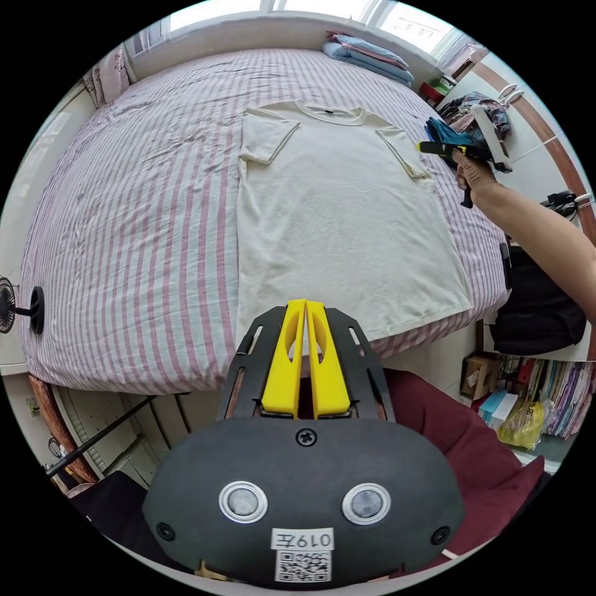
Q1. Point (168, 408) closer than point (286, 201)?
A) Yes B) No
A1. B) No

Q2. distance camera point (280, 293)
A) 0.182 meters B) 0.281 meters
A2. B) 0.281 meters

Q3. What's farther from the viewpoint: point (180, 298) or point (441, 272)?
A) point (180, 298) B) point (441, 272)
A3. B) point (441, 272)

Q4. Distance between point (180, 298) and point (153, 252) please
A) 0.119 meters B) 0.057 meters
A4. A) 0.119 meters

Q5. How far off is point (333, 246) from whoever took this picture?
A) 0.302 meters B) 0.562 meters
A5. A) 0.302 meters

